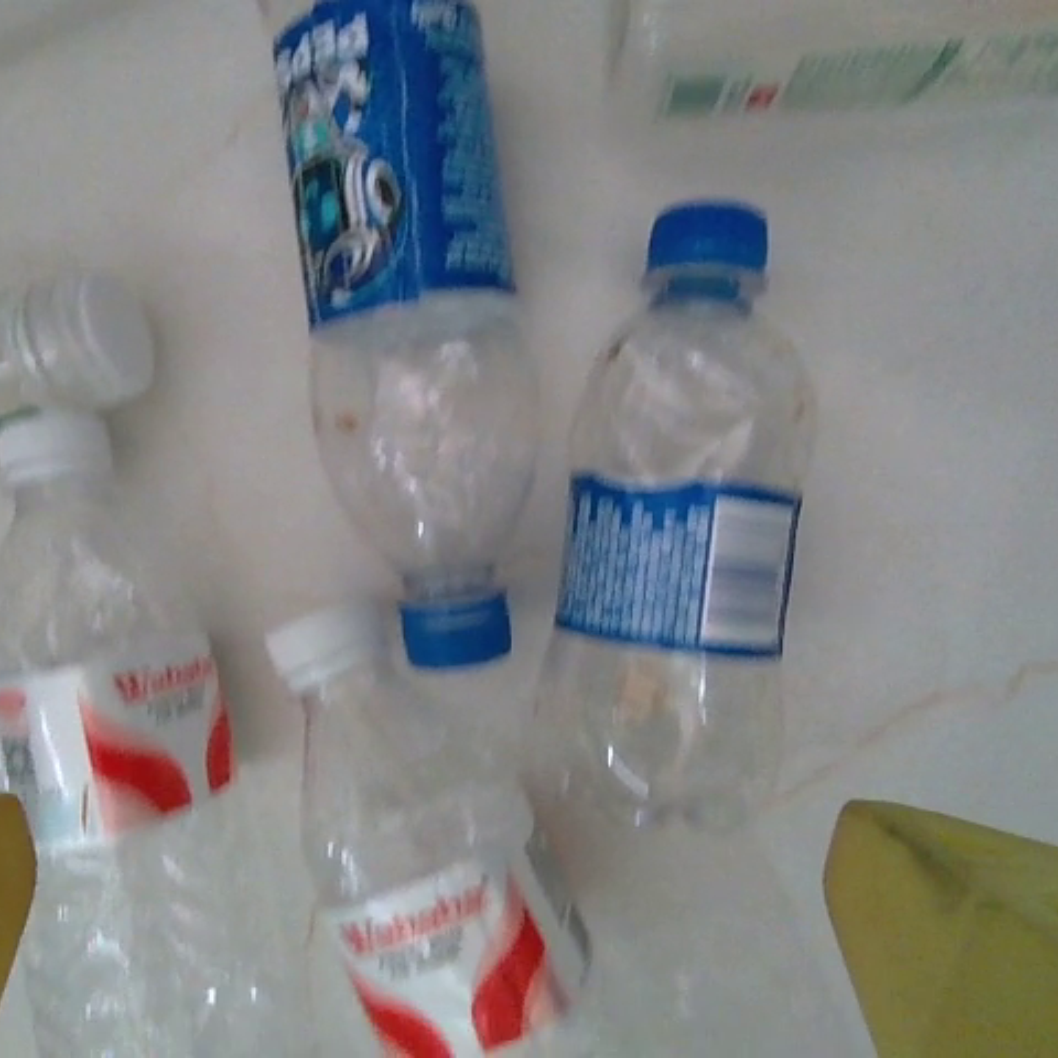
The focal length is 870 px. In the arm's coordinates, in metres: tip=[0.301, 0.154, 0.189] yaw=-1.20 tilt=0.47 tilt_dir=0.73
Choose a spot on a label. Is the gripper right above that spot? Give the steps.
Label: pixel (382, 78)
Going straight down, the gripper lands at: (528, 622)
Gap right in the picture ≈ -0.033 m
Gap up in the picture ≈ 0.139 m
Picture right, in the arm's axes = (cos(yaw), sin(yaw)) = (cos(-1.20), sin(-1.20)) = (0.362, -0.932)
Picture up, in the arm's axes = (-sin(yaw), cos(yaw)) = (0.932, 0.362)
Move = gap right × picture right + gap up × picture up = -0.033 × (0.362, -0.932) + 0.139 × (0.932, 0.362) = (0.118, 0.081) m
Goal = tip + move = (0.301, 0.154) + (0.118, 0.081) = (0.419, 0.235) m
Distance to move = √(0.118² + 0.081²) = 0.143 m
Lined up (within 0.02 m)? 0.143 ≥ 0.02, so no
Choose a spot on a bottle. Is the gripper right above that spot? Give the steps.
Bottle: pixel (426, 402)
Going straight down, the gripper lands at: (528, 622)
Gap right in the picture ≈ -0.024 m
Gap up in the picture ≈ 0.063 m
Picture right, in the arm's axes = (cos(yaw), sin(yaw)) = (cos(-1.20), sin(-1.20)) = (0.362, -0.932)
Picture up, in the arm's axes = (-sin(yaw), cos(yaw)) = (0.932, 0.362)
Move = gap right × picture right + gap up × picture up = -0.024 × (0.362, -0.932) + 0.063 × (0.932, 0.362) = (0.050, 0.045) m
Goal = tip + move = (0.301, 0.154) + (0.050, 0.045) = (0.351, 0.199) m
Distance to move = √(0.050² + 0.045²) = 0.067 m
Lined up (within 0.02 m)? 0.067 ≥ 0.02, so no
